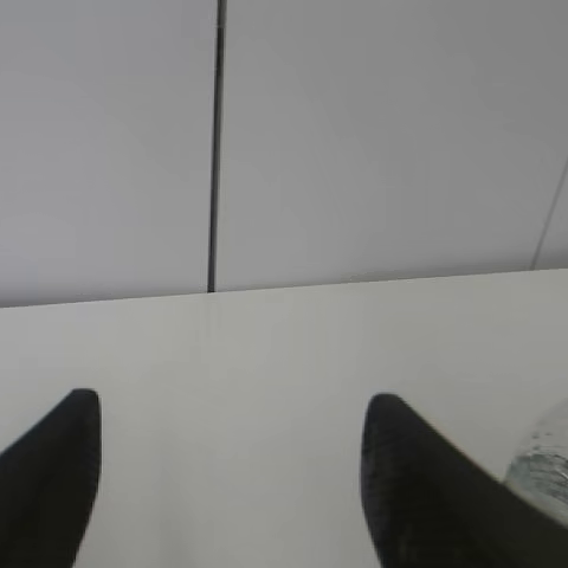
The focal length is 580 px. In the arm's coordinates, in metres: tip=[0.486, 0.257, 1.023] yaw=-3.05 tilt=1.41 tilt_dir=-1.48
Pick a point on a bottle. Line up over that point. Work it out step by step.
Bottle: at (556, 470)
Spot straight below the gripper: below the picture
Offset right in the picture ≈ 0.168 m
Offset up in the picture ≈ 0.124 m
Picture right, in the arm's axes = (cos(yaw), sin(yaw)) = (cos(-3.05), sin(-3.05)) = (-0.996, -0.091)
Picture up, in the arm's axes = (-sin(yaw), cos(yaw)) = (0.091, -0.996)
Move = offset right · picture right + offset up · picture up = 0.168 · (-0.996, -0.091) + 0.124 · (0.091, -0.996) = (-0.156, -0.139) m
New position = tip + move = (0.486, 0.257) + (-0.156, -0.139) = (0.330, 0.118) m
Length of the move = √((-0.156)² + (-0.139)²) = 0.209 m
Already lined up (within 0.02 m)? 0.209 ≥ 0.02, so no
